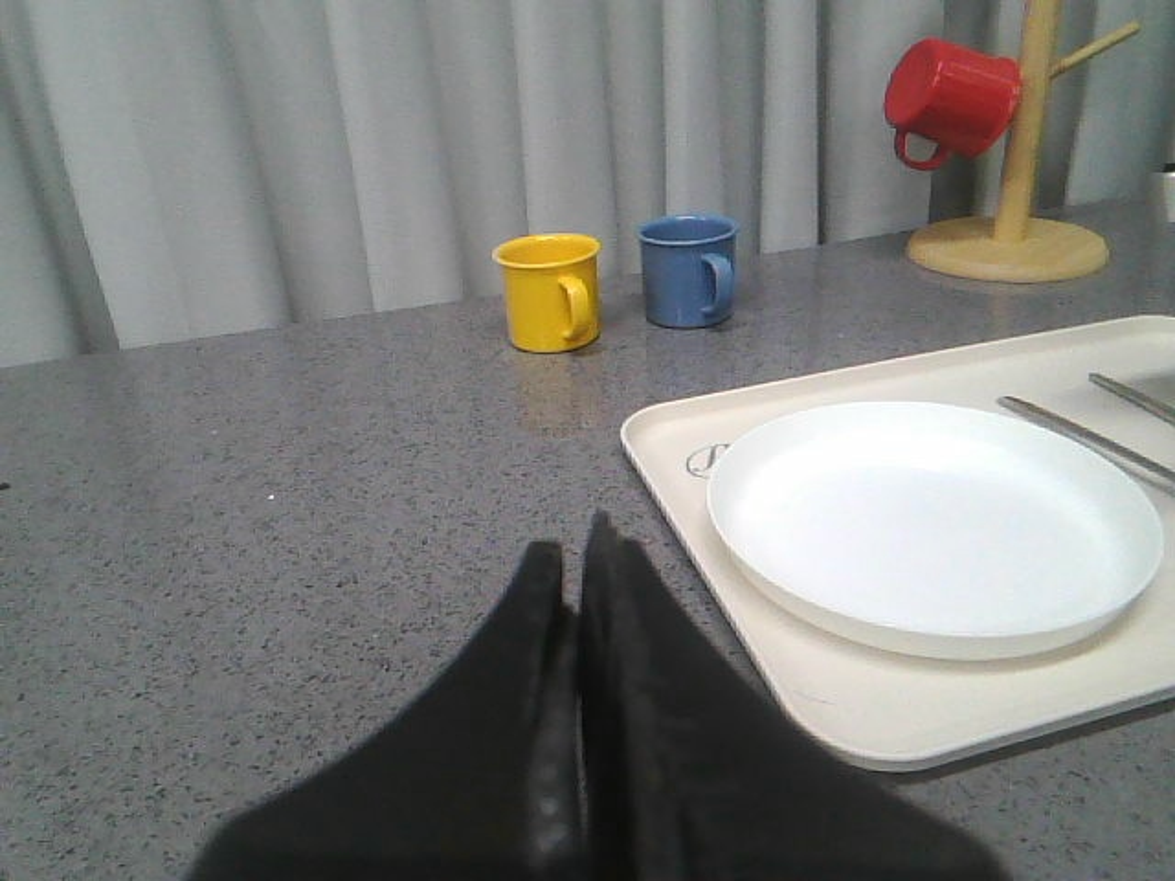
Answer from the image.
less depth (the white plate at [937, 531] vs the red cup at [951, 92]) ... white plate
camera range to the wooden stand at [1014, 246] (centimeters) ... 73.2
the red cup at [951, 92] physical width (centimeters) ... 9.0
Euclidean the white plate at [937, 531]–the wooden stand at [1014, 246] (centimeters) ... 41.9
